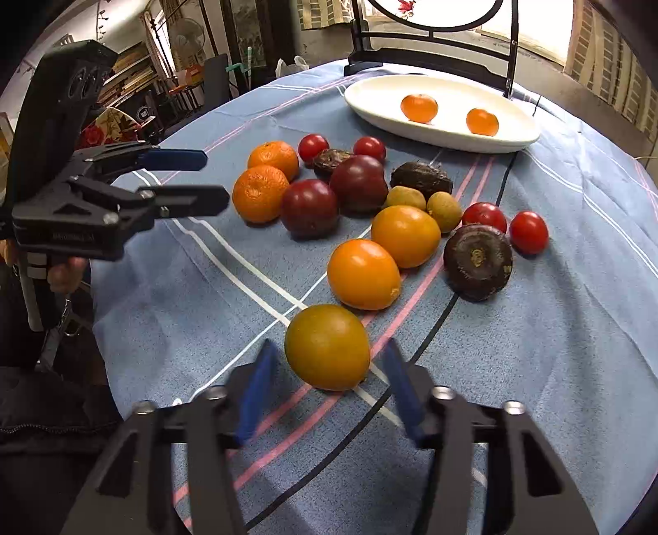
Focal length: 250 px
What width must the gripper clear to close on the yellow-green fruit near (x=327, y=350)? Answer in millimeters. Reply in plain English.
The real-world width of the yellow-green fruit near (x=327, y=350) is close to 36mm.
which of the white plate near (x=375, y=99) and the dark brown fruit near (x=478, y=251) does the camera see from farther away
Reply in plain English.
Comparing how far the white plate near (x=375, y=99) and the dark brown fruit near (x=478, y=251) are from the camera, the farther is the white plate.
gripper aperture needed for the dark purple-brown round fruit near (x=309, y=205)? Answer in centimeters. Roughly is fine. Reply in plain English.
A gripper closing on the dark purple-brown round fruit near (x=309, y=205) needs an opening of about 4cm.
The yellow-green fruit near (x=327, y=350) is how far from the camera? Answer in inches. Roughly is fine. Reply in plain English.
The camera is separated from the yellow-green fruit near (x=327, y=350) by 4in.
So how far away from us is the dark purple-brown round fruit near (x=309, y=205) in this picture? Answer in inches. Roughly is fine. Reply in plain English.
Seen from the camera, the dark purple-brown round fruit near (x=309, y=205) lies at a depth of 6in.
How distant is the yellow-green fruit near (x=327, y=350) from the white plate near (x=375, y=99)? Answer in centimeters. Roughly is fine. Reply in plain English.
The distance from the white plate near (x=375, y=99) to the yellow-green fruit near (x=327, y=350) is 34cm.
